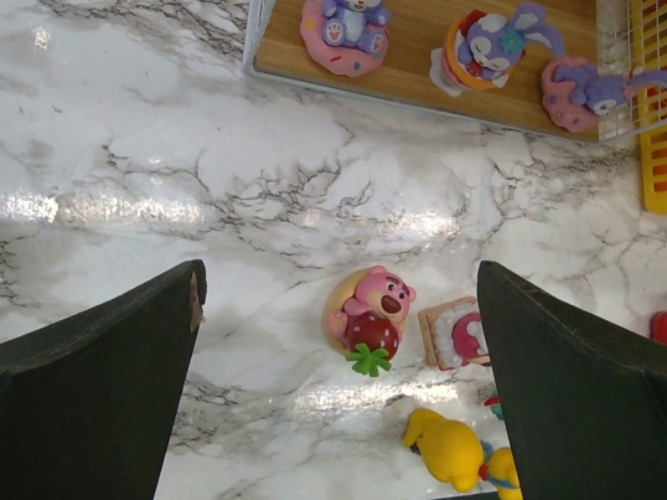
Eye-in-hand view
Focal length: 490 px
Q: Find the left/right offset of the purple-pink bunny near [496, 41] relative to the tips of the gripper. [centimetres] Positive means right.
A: 8.9
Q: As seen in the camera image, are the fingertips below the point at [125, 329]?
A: Nope
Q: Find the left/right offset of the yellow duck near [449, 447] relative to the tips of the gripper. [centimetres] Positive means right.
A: 6.0
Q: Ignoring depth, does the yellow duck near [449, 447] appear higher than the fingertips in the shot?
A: Nope
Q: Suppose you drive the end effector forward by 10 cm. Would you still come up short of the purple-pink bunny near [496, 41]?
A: Yep
